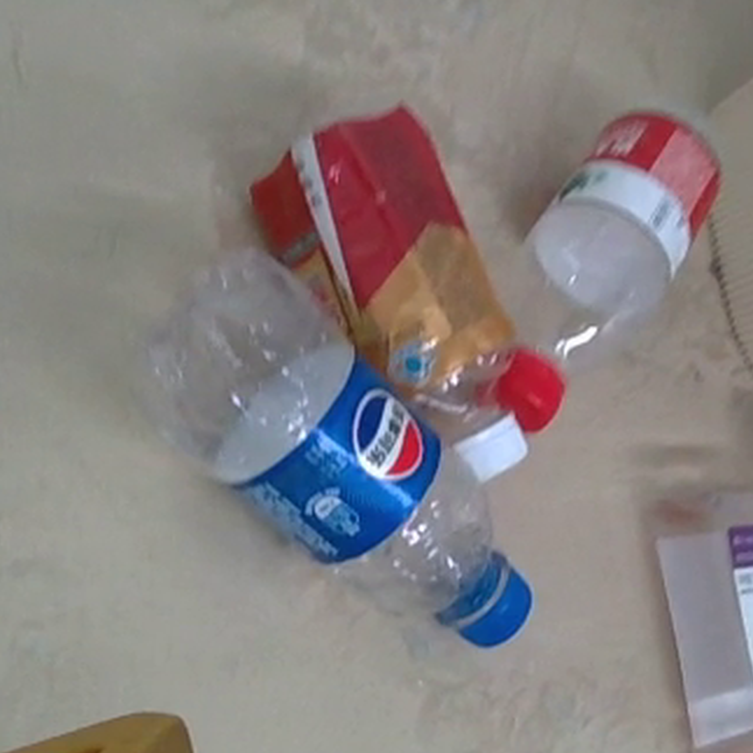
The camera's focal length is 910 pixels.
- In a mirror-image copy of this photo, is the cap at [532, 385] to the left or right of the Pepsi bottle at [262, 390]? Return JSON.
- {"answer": "left"}
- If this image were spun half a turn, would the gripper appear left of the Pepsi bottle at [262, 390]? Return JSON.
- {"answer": "yes"}
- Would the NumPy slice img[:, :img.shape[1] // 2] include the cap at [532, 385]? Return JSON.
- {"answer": "no"}
